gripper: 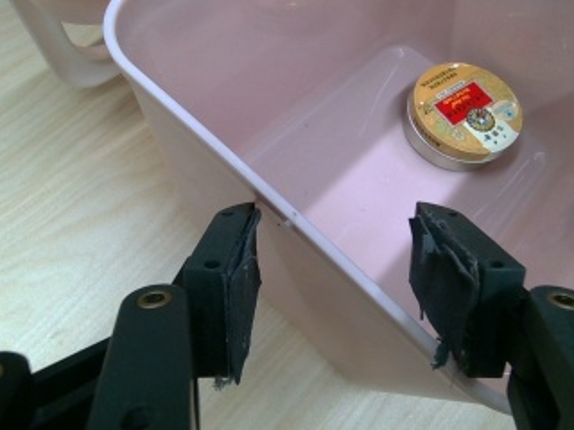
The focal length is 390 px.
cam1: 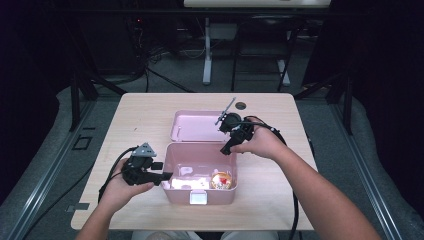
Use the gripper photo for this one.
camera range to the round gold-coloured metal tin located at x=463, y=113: 23.1 centimetres
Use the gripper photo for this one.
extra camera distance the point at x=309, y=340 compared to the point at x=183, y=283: 12.6 centimetres
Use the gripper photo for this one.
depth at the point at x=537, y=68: 22.8 centimetres
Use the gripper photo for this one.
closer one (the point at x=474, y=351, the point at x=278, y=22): the point at x=474, y=351
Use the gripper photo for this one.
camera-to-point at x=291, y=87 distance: 23.6 centimetres
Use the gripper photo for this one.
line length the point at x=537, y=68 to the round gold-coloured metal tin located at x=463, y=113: 5.3 centimetres
